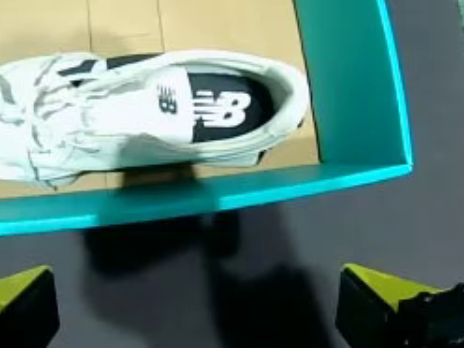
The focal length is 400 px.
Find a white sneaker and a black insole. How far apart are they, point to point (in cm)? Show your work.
White sneaker: at (45, 120), depth ≈ 26.1 cm
Black insole: at (232, 103), depth ≈ 32.4 cm
Difference across the image ≈ 13.5 cm
Depth difference = 32.4 - 26.1 = 6.3 cm
Straight-line distance = √(difference across the image² + depth difference²) = √(13.5² + 6.3²) = 14.9 cm
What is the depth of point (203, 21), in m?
0.375
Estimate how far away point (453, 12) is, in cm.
45.5
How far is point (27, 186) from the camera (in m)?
0.334
